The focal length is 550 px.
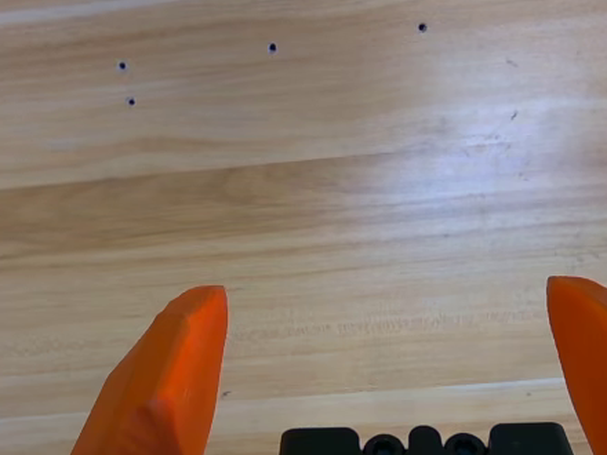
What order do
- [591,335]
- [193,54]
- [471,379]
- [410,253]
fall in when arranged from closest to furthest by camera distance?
[591,335], [193,54], [410,253], [471,379]

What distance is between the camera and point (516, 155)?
10.08 inches

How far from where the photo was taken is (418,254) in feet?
0.914

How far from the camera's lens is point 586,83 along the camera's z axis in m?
0.242

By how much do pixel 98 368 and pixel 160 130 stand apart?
0.484ft

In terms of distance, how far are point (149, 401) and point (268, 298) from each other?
0.201 metres

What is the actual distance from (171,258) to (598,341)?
228mm

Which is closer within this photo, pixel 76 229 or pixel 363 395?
pixel 76 229

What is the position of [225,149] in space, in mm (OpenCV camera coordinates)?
(-37, -37, 270)

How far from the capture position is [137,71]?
10.28 inches

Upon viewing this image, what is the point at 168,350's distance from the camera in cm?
10.7

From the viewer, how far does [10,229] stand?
29.5 cm

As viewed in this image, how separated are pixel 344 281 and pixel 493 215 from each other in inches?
3.31

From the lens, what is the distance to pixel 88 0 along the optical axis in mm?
253

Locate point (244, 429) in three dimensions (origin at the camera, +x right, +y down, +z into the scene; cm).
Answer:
(-3.6, 12.4, 32.8)

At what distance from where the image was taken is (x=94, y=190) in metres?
0.283

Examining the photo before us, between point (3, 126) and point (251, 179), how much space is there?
12.0 centimetres

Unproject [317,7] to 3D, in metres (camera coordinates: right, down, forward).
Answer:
(0.007, -0.095, 0.244)

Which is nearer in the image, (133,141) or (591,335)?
(591,335)

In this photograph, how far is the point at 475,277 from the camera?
0.280 meters

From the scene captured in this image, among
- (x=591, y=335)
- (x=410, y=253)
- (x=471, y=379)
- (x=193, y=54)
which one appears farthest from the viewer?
(x=471, y=379)

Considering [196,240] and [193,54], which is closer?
[193,54]

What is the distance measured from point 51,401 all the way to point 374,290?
0.207 meters
